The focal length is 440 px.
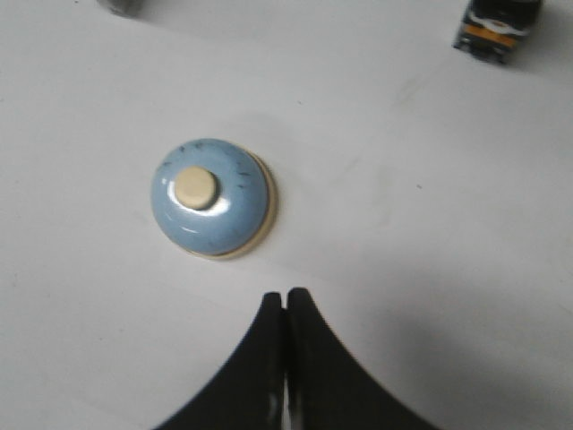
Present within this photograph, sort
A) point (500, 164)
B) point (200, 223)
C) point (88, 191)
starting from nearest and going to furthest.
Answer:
point (200, 223) < point (500, 164) < point (88, 191)

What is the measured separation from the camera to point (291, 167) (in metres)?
0.245

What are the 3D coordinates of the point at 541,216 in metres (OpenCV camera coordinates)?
(0.131, 0.006, 0.227)

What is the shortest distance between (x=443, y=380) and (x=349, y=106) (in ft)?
0.493

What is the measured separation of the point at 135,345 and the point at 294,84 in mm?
168

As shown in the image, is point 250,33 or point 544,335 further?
point 250,33

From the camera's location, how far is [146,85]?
0.262m

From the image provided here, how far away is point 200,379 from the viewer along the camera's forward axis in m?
0.232

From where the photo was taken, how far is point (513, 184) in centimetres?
23.1

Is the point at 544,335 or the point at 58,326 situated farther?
the point at 58,326

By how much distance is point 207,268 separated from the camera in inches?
9.49

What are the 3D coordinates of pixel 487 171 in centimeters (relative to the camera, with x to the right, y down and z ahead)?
(10.7, -1.7, 23.3)

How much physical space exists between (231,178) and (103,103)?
0.355ft

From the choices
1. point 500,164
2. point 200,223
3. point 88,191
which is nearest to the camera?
point 200,223

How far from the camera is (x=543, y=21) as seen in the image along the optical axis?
24.2 centimetres

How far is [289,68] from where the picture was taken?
9.99 inches

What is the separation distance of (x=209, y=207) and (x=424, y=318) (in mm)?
122

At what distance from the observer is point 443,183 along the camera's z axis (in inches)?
9.24

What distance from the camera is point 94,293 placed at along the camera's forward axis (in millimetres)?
245

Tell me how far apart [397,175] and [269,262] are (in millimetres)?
84

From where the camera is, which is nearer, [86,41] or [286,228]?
[286,228]

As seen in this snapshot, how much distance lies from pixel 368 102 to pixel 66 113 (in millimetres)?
177

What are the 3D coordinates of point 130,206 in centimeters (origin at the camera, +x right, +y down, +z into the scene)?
(-8.7, 0.1, 25.2)
